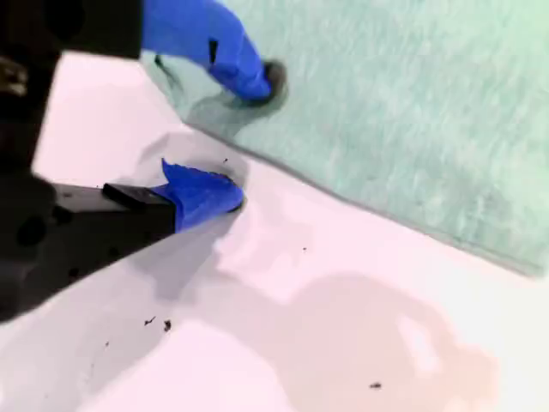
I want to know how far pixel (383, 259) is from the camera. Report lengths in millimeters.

123 millimeters

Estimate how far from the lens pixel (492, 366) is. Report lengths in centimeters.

10.8 centimeters

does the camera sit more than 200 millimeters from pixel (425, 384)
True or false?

False

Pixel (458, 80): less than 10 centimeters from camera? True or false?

False

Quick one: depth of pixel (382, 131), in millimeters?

131 millimeters

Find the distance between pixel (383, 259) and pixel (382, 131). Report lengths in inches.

1.9 inches

